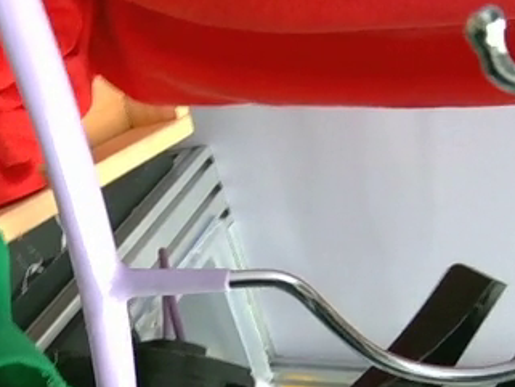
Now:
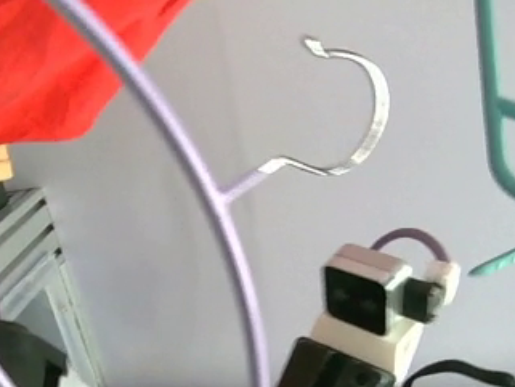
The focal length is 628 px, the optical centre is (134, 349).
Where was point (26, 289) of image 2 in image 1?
[193, 260]
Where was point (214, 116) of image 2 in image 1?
hidden
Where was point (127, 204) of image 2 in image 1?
[304, 162]
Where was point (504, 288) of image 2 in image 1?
out of view
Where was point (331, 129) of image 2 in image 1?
out of view
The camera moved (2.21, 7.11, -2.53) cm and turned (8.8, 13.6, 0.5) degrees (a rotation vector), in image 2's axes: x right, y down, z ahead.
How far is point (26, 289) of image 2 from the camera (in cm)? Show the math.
Match in image 1: (193, 260)
Lens distortion: small
With the camera's turn undone = (193, 260) rotated by (-8.8, -13.6, -0.5) degrees = (43, 357)
Disparity in y = 357 - 289 = 68 px
Pixels from centre = 357 - 349 = 8 px
Depth = (focal length * move down - pixels from centre * move ahead) / disparity = (628 * 7.11 - 8 * (-2.53)) / 68 = (4465.08 - (-20.24)) / 68 = 4485.32 / 68 = 66.0 cm
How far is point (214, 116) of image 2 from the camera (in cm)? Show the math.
Match in image 1: hidden, so can't triangulate
Estimated depth ≈ 59.8 cm
